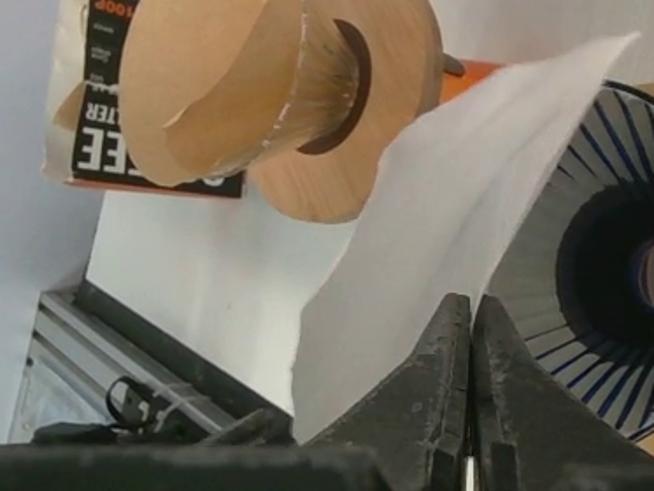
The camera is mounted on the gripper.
I'm wondering how far the spot at pixel 44,377 is from the spot at pixel 283,37. [cm] No need to be exact. 65 cm
Camera distance of the spot at pixel 474,348 in cm? No need to be exact. 11 cm
What's the camera depth reading for the spot at pixel 44,377 in cm? No need to be exact. 83 cm
Quick one: the spot at pixel 120,21 or the spot at pixel 283,37, which is farther out from the camera? The spot at pixel 120,21
How far into the scene is the spot at pixel 407,72, counting from the camera in cm? No need to be exact. 30 cm
Does the gap between the lens and the spot at pixel 330,116 exceed 20 cm? Return a boolean. True
From where this photo was taken, how far away is the spot at pixel 270,78 in cm? No need to be exact. 27 cm
